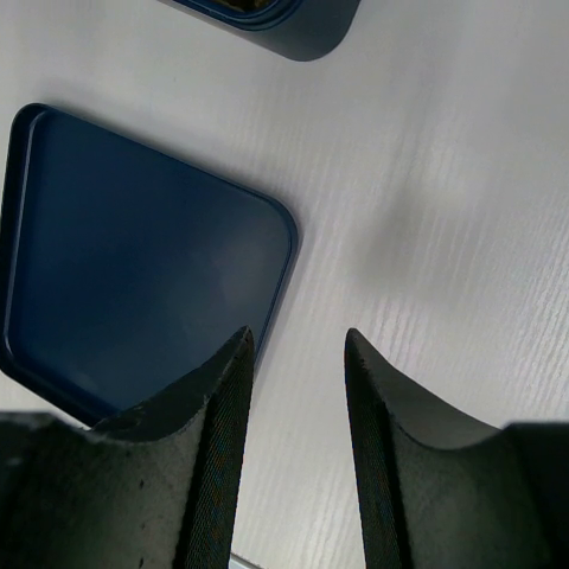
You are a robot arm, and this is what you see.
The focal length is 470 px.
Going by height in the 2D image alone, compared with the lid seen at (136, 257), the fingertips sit lower.
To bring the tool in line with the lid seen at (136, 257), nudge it left.
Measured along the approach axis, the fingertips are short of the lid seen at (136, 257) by 10 centimetres.
